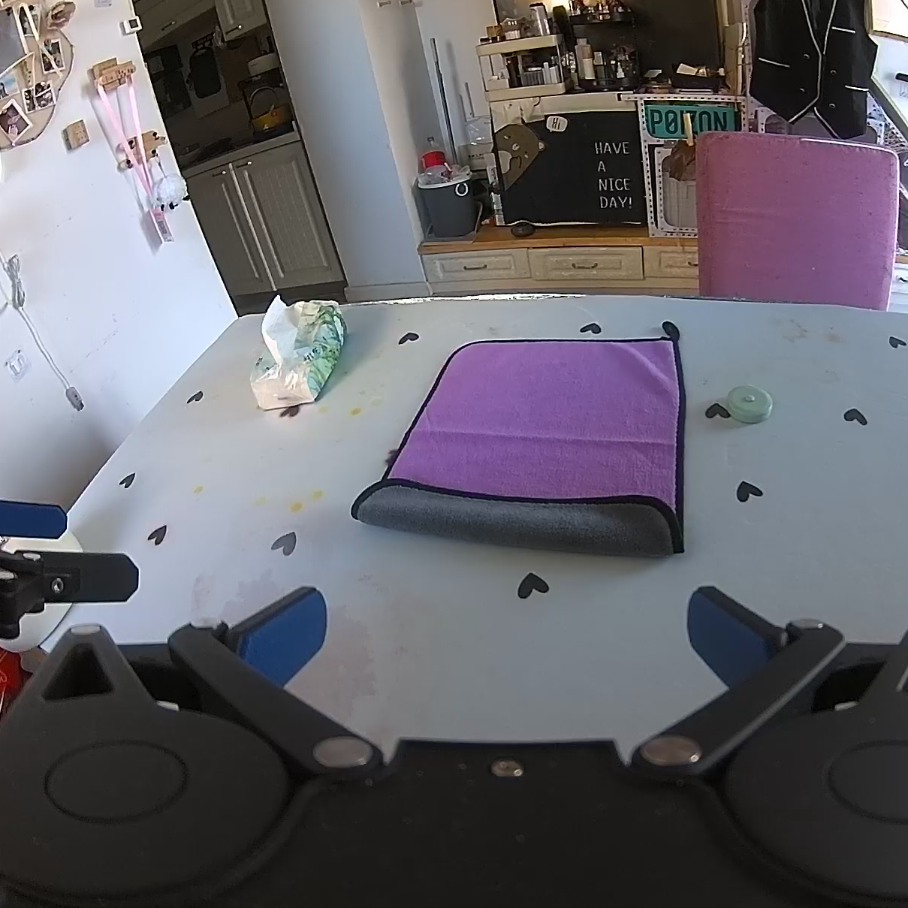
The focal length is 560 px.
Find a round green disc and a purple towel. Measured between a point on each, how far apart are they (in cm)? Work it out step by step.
Round green disc: at (747, 404), depth: about 54.9 cm
Purple towel: at (547, 444), depth: about 56.6 cm
Gap across the image: about 21.6 cm
Depth gap = 56.6 - 54.9 = 1.7 cm
Distance = sqrt(gap across the image^2 + depth gap^2) = sqrt(21.6^2 + 1.7^2) = 21.7 cm
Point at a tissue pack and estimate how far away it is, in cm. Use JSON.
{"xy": [305, 333], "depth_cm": 71.6}
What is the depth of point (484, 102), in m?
2.303
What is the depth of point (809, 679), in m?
0.068
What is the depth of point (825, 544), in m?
0.423
